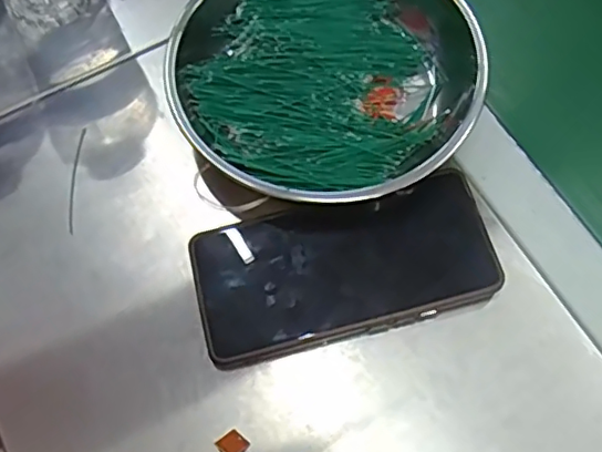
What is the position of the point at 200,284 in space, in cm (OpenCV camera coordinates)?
(-5.5, 3.2, 34.8)

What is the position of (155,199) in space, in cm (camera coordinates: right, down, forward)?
(-8.7, -1.6, 38.3)

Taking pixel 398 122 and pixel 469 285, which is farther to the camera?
pixel 398 122

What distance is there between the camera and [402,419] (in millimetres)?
329

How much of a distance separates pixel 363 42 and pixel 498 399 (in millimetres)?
233

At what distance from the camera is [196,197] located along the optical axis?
38.4 cm

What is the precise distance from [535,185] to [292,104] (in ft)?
0.508

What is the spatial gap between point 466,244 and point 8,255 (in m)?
0.267

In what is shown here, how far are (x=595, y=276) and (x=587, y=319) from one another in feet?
0.083

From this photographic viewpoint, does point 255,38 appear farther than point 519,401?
Yes

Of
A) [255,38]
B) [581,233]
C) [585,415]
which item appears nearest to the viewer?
[585,415]

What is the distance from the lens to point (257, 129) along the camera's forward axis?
1.227 ft

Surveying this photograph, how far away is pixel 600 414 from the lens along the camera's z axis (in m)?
0.321

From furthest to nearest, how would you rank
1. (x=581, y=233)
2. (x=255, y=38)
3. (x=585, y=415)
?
(x=255, y=38) → (x=581, y=233) → (x=585, y=415)

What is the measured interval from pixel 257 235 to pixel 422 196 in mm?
98

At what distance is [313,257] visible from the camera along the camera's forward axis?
0.357 meters

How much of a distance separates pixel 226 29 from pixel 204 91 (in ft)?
0.181

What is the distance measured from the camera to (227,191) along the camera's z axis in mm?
377

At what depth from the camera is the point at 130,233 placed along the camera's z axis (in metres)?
0.377

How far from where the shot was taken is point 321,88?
38.9cm

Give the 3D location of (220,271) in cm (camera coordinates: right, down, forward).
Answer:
(-4.4, 2.5, 35.0)

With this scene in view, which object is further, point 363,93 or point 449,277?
point 363,93

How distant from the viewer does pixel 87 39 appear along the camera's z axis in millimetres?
473
